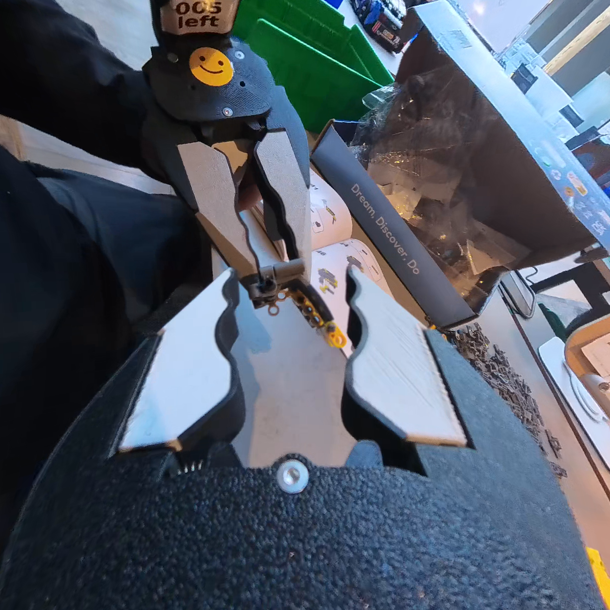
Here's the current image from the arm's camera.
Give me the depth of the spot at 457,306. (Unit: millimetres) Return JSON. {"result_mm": 364}
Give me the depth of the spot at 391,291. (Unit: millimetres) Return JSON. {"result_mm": 378}
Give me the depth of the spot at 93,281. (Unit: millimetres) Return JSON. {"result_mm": 198}
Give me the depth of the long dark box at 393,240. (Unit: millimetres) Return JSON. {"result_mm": 382}
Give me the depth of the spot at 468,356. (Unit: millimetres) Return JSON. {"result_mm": 397}
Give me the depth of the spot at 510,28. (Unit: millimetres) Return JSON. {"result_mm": 2374}
